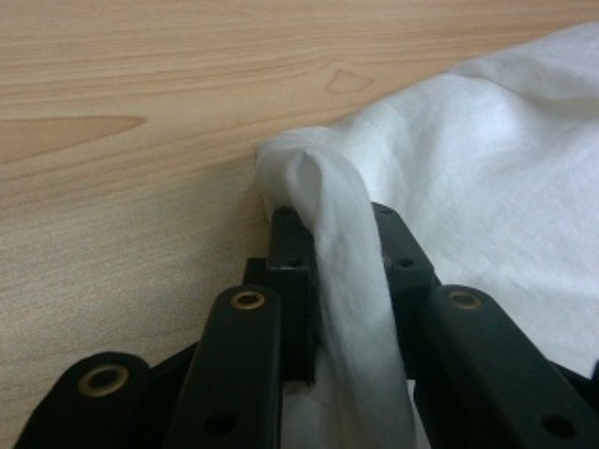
[INFO] farther item, the point at (10, 174) vs the point at (461, 70): The point at (461, 70).
[INFO] greater camera distance (the point at (435, 369), the point at (225, 262)): The point at (225, 262).
[INFO] the point at (435, 412) z-depth: 67 millimeters.
[INFO] the point at (358, 216) depth value: 85 millimeters.
[INFO] the point at (40, 219) depth estimate: 100 millimeters.
[INFO] Distance (the point at (225, 262), the point at (435, 369)): 60 millimeters.
